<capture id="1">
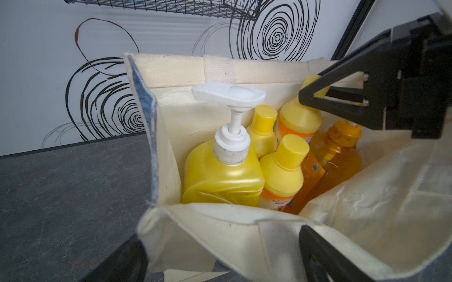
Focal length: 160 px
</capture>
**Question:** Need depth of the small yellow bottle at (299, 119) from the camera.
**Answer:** 19.1cm

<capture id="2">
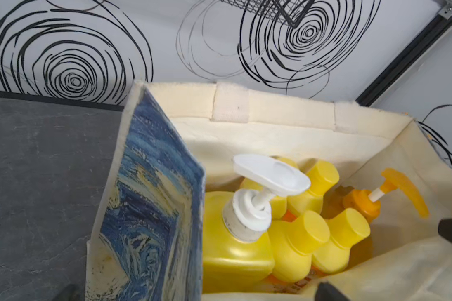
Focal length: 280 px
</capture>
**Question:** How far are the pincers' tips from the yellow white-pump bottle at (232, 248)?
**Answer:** 12.9cm

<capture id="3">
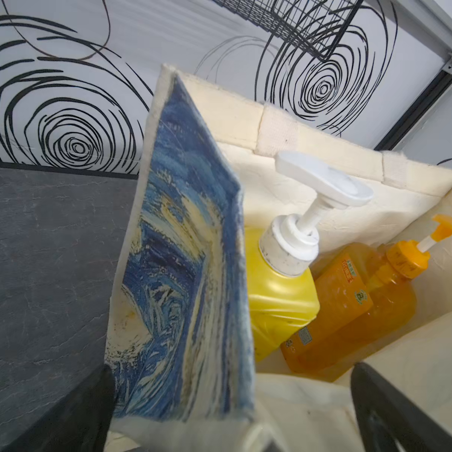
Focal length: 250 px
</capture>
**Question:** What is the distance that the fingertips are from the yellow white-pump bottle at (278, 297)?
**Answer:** 7.3cm

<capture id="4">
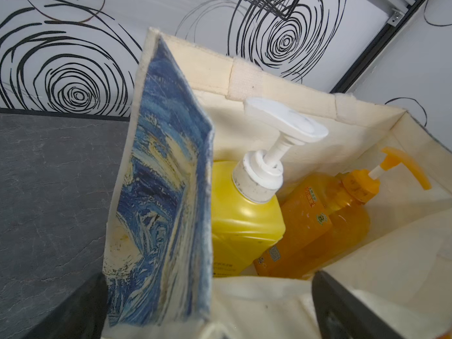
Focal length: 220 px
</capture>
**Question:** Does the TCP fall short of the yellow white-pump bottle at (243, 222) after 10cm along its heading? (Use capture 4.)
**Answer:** no

